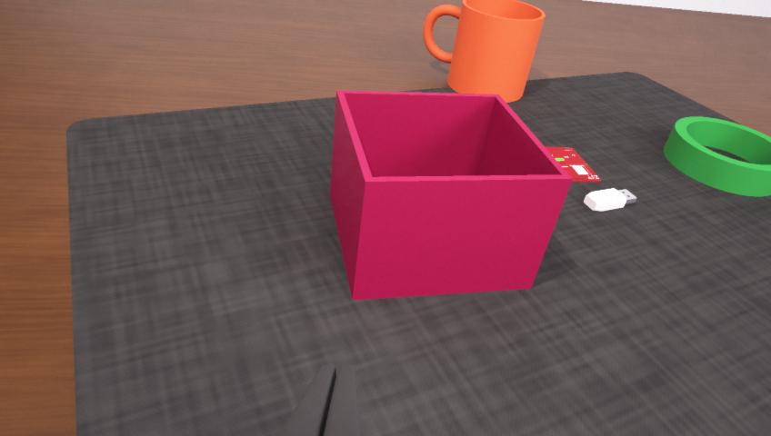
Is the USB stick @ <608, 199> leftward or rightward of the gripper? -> Right.
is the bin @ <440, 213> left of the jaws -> No.
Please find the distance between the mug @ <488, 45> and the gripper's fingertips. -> Roughly 42.3 centimeters.
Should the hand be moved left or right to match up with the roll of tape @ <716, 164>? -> Right.
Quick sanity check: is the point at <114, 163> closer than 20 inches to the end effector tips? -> Yes.
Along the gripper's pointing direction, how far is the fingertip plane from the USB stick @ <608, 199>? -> Roughly 25.2 centimeters.
